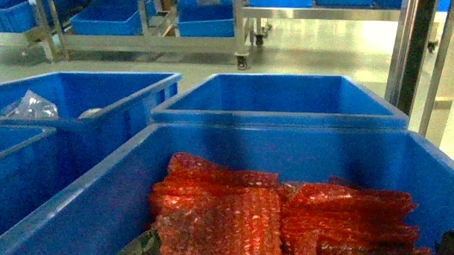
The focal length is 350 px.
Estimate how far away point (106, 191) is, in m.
0.31
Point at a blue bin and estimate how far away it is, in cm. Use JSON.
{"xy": [69, 237], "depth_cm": 25.7}
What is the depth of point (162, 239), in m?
0.34
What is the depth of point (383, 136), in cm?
46.5
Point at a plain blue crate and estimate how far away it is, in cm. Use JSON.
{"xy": [326, 101], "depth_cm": 91.8}
